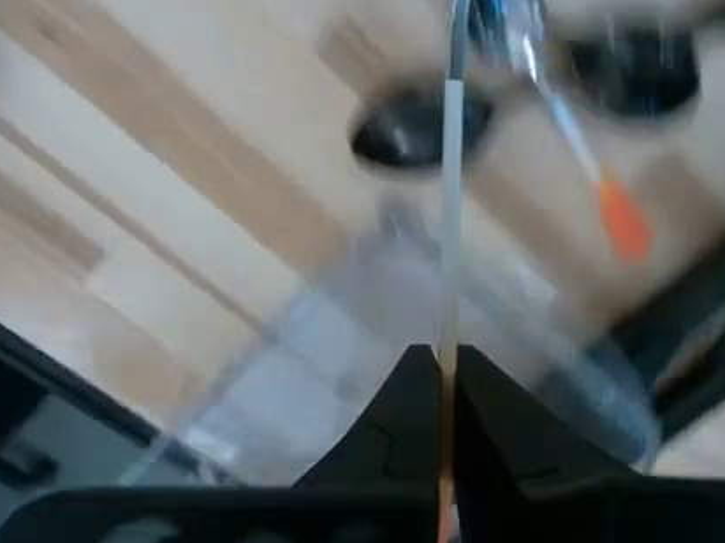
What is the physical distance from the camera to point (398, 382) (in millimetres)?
87

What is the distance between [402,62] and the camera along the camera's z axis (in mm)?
260

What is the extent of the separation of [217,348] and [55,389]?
0.10 m

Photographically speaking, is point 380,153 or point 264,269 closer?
point 380,153

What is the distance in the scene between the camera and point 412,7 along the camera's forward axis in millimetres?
251

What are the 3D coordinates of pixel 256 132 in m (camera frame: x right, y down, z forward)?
(-0.051, -0.066, 0.274)

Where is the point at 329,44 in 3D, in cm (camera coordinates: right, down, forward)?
(-1.5, -10.3, 25.8)

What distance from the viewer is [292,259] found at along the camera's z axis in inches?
11.82

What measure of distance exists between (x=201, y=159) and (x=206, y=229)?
3.6cm

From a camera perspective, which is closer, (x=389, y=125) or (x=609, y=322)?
(x=389, y=125)

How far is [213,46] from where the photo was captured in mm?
259

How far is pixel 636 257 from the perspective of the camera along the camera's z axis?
297mm

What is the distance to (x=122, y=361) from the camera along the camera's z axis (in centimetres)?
32.7

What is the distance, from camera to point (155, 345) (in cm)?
32.2

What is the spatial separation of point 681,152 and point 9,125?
0.33m

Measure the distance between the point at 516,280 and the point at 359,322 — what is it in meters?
0.09

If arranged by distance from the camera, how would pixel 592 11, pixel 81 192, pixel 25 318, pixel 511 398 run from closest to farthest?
1. pixel 511 398
2. pixel 592 11
3. pixel 81 192
4. pixel 25 318
